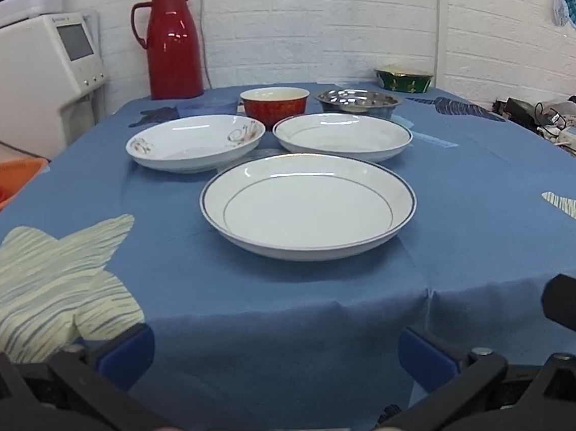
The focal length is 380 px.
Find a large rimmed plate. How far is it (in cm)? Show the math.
Pixel: (308, 204)
Edge pixels: (200, 207), (416, 207)
Size in the image = 416 - 200 = 216 px
True size ≈ 17.4 cm
Distance = focal length * true size / size in the image = 380 * 17.4 / 216 = 30.6 cm
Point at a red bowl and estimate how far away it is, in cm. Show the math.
Pixel: (274, 104)
Edge pixels: (242, 108), (305, 108)
Size in the image = 305 - 242 = 63 px
True size ≈ 9.5 cm
Distance = focal length * true size / size in the image = 380 * 9.5 / 63 = 57.3 cm
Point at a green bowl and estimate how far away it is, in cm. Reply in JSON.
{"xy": [404, 79], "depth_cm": 85.9}
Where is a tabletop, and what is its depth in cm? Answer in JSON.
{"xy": [319, 304], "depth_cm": 23.8}
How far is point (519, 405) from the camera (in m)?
0.061
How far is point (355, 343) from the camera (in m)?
0.246
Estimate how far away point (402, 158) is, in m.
0.458
